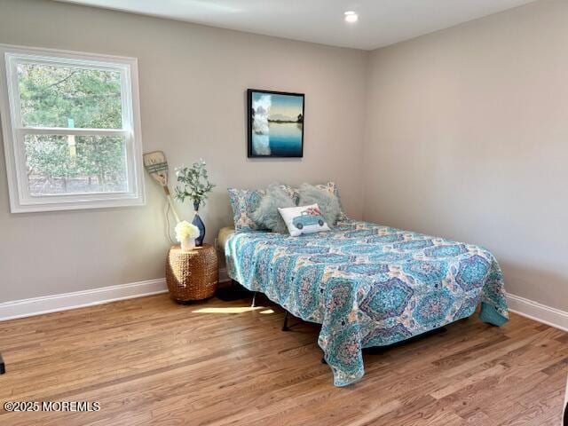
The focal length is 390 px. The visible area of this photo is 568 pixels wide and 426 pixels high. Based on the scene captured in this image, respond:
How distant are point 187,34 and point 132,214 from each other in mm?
1715

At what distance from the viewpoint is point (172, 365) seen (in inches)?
95.6

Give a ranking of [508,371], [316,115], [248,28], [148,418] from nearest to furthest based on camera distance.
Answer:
[148,418]
[508,371]
[248,28]
[316,115]

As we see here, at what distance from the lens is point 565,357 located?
2514 mm

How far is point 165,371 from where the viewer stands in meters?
2.36

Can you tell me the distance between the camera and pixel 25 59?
9.77 ft

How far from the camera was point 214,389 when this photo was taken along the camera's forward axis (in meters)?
2.18

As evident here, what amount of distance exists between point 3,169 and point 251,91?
2.22 m

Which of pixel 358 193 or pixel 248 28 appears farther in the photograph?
pixel 358 193

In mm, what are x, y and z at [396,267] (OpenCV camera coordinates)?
(724, 352, 2486)

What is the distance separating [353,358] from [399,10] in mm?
2702

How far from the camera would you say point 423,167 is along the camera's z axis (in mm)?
3930

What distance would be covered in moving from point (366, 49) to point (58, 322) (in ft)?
13.5

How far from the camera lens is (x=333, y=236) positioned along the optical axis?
341 cm

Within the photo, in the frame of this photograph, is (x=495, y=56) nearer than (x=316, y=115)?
Yes

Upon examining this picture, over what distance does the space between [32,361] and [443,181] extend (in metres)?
3.63

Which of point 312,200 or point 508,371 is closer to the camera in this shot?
point 508,371

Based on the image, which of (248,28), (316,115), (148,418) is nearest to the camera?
(148,418)

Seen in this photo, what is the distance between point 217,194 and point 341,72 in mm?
1998

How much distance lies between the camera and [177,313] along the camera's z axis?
10.6 ft

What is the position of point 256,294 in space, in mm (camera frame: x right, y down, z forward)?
(-257, 770, 3654)

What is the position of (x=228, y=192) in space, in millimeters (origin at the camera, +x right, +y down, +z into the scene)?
(-544, -204, 3777)

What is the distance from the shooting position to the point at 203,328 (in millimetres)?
2949
